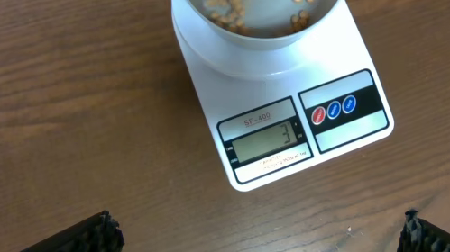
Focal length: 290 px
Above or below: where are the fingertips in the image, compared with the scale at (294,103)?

In the image, the fingertips are below the scale at (294,103).

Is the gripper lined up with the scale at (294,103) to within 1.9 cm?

No.

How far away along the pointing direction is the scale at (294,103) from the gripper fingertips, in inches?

The scale at (294,103) is 6.4 in ahead.

